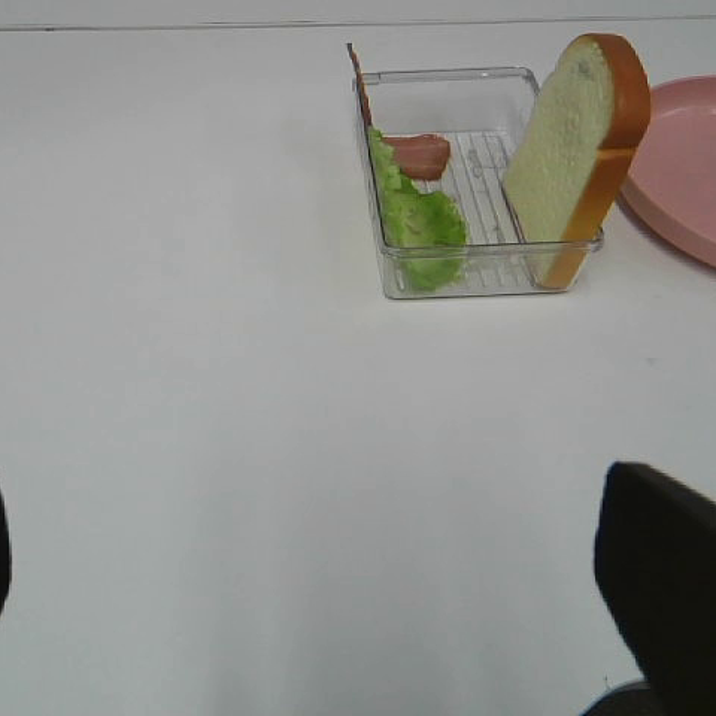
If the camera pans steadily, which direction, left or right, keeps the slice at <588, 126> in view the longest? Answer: Right.
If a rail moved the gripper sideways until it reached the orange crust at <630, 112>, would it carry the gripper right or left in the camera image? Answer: Right.
